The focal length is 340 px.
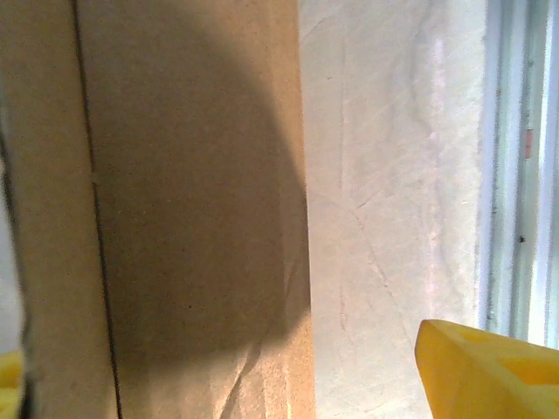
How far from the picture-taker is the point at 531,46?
0.723 ft

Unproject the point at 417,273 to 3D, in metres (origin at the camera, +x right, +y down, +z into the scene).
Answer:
(0.100, 0.044, 0.237)

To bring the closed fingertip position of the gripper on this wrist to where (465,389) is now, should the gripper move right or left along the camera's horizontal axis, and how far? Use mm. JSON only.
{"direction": "right", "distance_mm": 39}

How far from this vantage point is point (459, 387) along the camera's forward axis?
7.4 centimetres

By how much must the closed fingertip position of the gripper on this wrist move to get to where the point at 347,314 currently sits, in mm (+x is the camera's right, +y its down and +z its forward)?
(51, 39, 150)

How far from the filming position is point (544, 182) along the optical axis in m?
0.226

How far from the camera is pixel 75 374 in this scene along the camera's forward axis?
0.066 m

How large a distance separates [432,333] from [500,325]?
199 mm

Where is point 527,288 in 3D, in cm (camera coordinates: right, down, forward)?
(17.5, 5.4, 23.4)

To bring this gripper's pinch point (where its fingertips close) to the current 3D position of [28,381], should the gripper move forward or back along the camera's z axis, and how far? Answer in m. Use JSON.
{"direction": "back", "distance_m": 0.034}

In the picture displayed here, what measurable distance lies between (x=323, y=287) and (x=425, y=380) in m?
0.153

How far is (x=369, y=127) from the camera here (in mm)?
231

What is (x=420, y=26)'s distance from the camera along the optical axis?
8.81 inches

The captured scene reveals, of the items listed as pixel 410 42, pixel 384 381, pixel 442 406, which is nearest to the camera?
pixel 442 406

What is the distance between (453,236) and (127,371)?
0.720 feet

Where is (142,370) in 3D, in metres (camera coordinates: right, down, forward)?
(-0.033, 0.040, 0.084)

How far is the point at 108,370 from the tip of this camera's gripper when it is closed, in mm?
42

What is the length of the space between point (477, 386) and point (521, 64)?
9.26 inches

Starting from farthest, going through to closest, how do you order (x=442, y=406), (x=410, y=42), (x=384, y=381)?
(x=384, y=381)
(x=410, y=42)
(x=442, y=406)

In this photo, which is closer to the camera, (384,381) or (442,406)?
(442,406)

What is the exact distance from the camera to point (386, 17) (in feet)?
0.737

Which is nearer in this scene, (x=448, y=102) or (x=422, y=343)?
(x=422, y=343)

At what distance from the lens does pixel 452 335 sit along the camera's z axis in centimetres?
7.9

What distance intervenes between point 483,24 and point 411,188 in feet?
0.377

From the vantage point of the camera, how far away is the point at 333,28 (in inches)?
8.94

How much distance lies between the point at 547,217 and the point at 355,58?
0.167m

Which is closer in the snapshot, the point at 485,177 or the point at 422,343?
the point at 422,343
